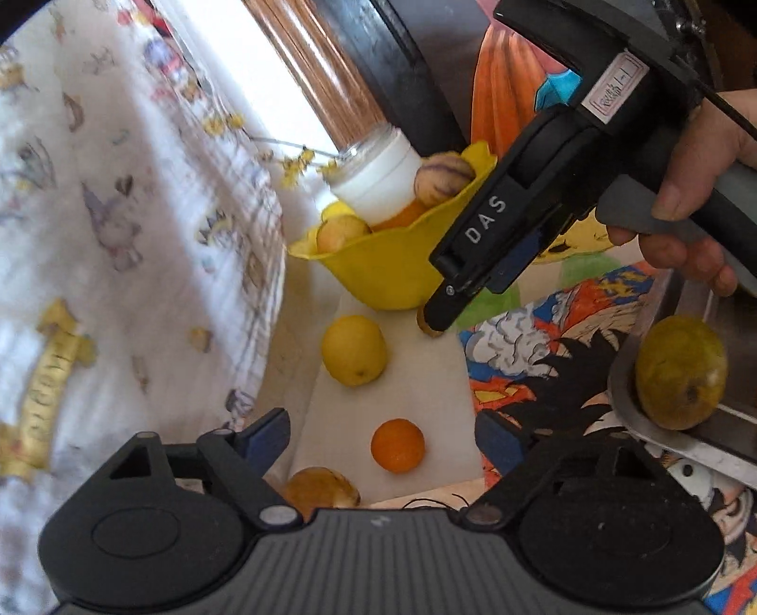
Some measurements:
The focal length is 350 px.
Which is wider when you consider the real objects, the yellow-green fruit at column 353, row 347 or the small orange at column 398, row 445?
The yellow-green fruit
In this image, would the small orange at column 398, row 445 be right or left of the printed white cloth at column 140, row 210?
Right
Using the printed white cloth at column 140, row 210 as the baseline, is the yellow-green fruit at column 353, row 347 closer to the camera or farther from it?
Farther
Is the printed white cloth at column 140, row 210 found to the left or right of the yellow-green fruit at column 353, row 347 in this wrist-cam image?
Left
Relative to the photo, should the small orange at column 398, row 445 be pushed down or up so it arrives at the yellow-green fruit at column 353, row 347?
Up
